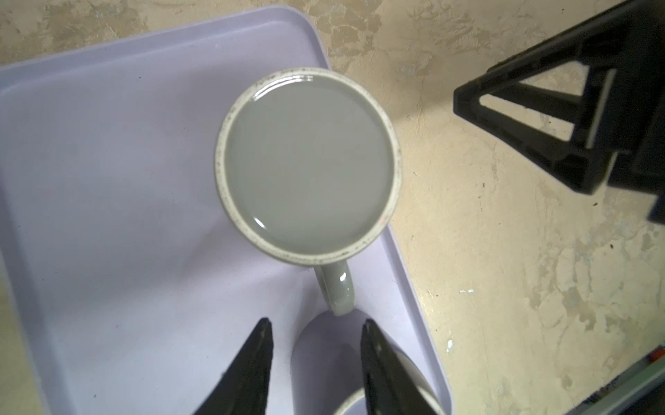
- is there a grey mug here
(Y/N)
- Y.
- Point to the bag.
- I can't tell, because I don't see any bag.
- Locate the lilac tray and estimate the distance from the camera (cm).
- (107, 180), 18.1 cm
